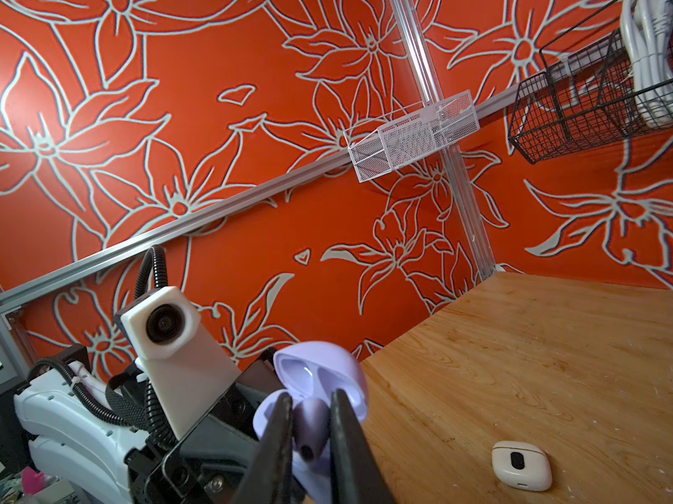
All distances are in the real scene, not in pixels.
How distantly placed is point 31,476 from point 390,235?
3.181 ft

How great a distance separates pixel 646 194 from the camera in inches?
20.63

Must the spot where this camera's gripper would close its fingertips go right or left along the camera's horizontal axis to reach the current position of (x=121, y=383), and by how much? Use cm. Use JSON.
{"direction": "left", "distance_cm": 14.8}

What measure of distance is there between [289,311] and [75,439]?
0.425 m

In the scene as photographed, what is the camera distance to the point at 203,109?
0.572 m

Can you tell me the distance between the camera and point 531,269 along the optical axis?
0.759 meters

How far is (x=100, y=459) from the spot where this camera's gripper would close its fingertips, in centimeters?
29.0

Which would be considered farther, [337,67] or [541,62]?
[337,67]

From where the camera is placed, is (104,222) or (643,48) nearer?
(643,48)

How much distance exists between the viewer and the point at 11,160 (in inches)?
17.83

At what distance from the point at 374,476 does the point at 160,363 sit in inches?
5.79

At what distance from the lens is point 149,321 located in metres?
0.151

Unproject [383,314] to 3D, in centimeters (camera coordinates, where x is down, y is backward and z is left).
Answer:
(15.0, -75.2, -11.8)

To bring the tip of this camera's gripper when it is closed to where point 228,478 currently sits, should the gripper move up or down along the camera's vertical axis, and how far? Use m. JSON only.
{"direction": "down", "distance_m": 0.058}

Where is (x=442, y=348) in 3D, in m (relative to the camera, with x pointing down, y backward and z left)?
(0.184, -0.602, -0.211)

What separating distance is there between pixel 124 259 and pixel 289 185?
0.358m

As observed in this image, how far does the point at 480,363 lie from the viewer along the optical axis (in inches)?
20.62

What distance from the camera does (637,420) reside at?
1.173ft

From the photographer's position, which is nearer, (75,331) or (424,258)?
(75,331)

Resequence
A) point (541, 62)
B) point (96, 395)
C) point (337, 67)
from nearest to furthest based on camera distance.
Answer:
point (96, 395)
point (541, 62)
point (337, 67)

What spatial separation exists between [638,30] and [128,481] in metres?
0.704

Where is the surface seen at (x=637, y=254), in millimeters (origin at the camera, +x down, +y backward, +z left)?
(3, -569, -545)

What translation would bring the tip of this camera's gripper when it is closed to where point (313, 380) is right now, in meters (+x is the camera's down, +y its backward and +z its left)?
(-0.001, -0.016, 0.000)

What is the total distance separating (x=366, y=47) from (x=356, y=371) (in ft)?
2.661

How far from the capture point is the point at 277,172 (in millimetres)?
635

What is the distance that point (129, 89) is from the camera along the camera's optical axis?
51.9cm

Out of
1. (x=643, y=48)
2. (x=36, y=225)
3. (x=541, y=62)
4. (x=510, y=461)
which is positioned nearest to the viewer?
(x=510, y=461)
